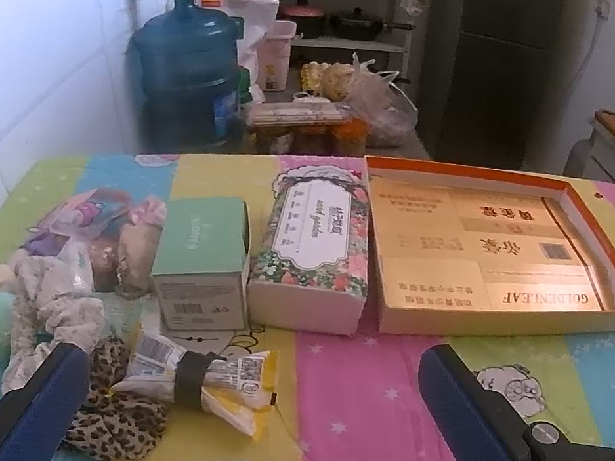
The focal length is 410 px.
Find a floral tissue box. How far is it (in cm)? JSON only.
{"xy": [310, 272], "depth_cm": 28.5}
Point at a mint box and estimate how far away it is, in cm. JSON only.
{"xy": [200, 269], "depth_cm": 27.8}
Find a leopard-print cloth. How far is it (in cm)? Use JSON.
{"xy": [120, 425], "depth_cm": 24.1}
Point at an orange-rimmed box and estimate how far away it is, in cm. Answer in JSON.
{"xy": [478, 251], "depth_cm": 36.9}
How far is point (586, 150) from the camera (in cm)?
120.8
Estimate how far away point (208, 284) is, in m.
0.281
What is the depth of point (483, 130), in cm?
182.0
